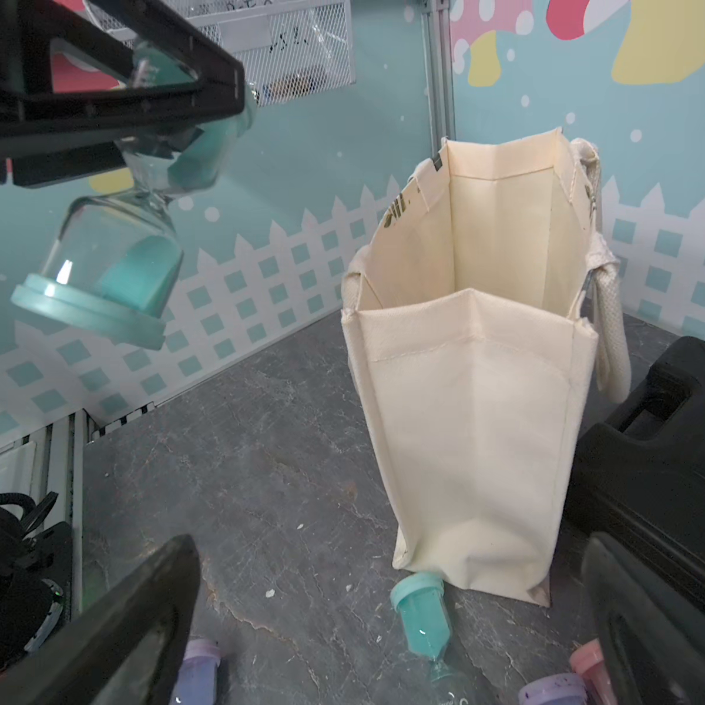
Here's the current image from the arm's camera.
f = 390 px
> For someone behind the camera facing the same way, is the bag at (x=474, y=346) on their right-hand side?
yes
> Suppose a toy car drives from the bag at (x=474, y=346) straight to the photo's right side. Does it have to cross the middle of the photo?
no
